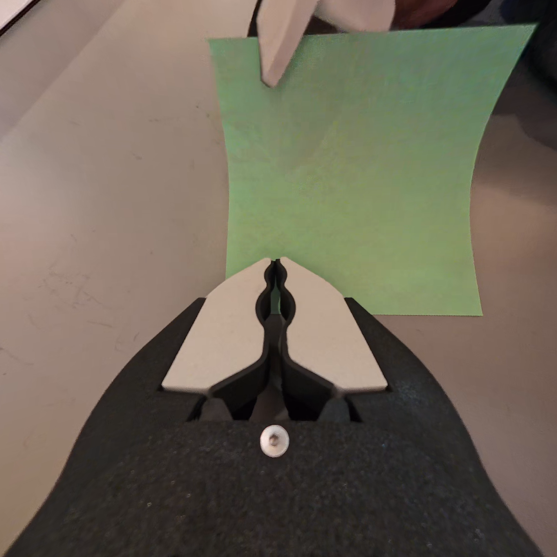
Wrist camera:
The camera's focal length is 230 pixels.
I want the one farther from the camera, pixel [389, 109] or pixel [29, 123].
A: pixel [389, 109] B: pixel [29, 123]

B

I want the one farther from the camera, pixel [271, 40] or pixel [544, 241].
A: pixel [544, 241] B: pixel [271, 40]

A

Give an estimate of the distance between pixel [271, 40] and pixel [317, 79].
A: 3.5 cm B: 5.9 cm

A

